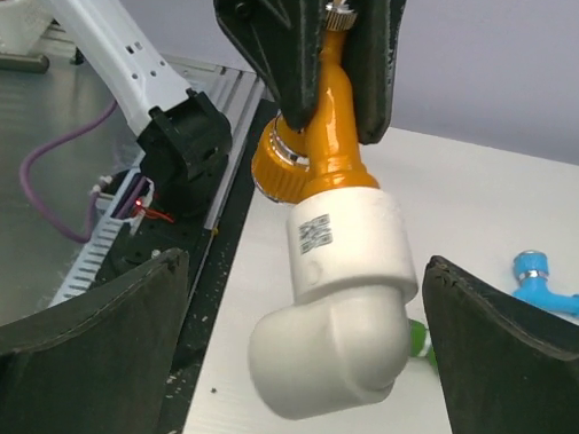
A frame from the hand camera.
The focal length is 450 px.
Question: I want the one farther from the camera, the surface at (x=524, y=431) or the surface at (x=127, y=95).
Answer: the surface at (x=127, y=95)

Question: Tell me the distance from the viewpoint to the surface at (x=233, y=283).
Answer: about 49.9cm

Question: Depth of the surface at (x=562, y=99) from the viewer?
Answer: about 68.8cm

Question: How far away does the surface at (x=106, y=339) sit from the point where this was shot?
Answer: about 9.4cm

Question: Give me the range from the camera to the surface at (x=297, y=118).
Answer: about 16.0cm

